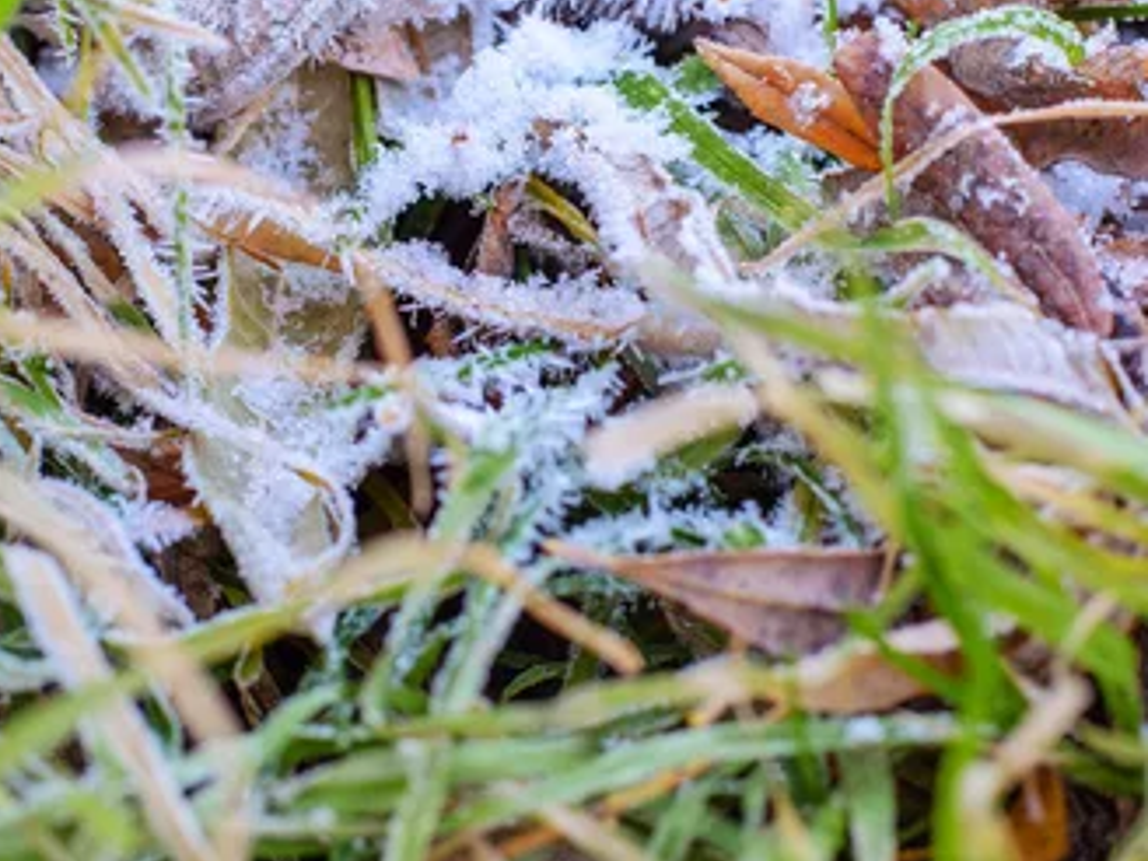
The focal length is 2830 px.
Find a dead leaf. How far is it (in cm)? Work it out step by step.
Position in the image: (754, 589)
Edge pixels: (547, 551), (873, 600)
Size in pixels = √((873 − 547)² + (600 − 551)²) = 330 px
Actual size ≈ 4.4 cm
Depth = focal length × actual size / size in pixels = 2830 × 4.4 / 330 = 37.7 cm
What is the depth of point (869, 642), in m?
0.36
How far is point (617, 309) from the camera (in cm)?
40.6
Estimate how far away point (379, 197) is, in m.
0.42
